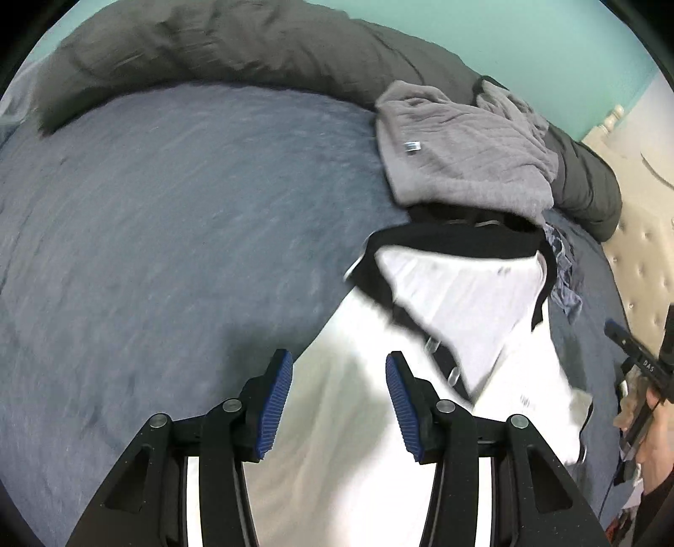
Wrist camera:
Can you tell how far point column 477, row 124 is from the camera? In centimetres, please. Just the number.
32.0
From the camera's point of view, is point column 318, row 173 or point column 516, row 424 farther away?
point column 318, row 173
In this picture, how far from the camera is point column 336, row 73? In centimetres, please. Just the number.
33.7
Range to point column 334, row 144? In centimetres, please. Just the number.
33.0
